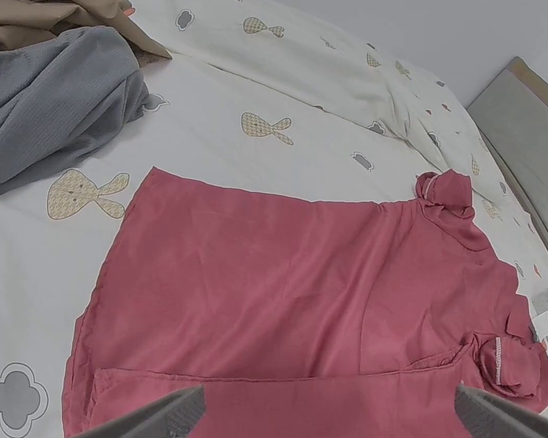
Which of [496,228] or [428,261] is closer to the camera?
[428,261]

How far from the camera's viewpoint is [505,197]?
56.2cm

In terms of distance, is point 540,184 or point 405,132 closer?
point 405,132

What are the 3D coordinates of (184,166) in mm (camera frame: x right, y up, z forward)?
(-100, 59, 299)

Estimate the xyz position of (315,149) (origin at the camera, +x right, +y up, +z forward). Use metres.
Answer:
(0.062, 0.108, 0.410)

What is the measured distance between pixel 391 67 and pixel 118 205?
2.942 feet

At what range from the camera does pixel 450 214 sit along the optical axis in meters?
0.40

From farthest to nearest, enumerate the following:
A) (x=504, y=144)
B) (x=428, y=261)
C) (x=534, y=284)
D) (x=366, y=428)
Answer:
(x=504, y=144) → (x=534, y=284) → (x=428, y=261) → (x=366, y=428)

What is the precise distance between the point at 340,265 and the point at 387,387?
0.421ft

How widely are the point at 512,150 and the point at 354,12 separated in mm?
860

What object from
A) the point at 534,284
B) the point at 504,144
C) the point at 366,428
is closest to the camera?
the point at 366,428

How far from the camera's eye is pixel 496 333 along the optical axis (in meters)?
0.30

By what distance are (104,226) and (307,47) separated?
48.0 cm

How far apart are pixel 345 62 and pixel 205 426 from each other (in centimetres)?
60.3

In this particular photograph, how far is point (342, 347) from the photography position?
207 millimetres

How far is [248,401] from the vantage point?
164 millimetres

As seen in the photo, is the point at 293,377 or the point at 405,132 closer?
the point at 293,377

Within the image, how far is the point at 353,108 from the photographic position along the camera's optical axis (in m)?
0.52

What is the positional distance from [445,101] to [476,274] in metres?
0.75

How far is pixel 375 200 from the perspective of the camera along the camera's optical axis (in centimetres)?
38.4

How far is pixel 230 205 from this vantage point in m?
0.28

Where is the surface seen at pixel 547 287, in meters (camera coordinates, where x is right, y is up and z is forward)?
(0.742, -0.164, 0.482)

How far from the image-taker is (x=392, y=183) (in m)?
0.43
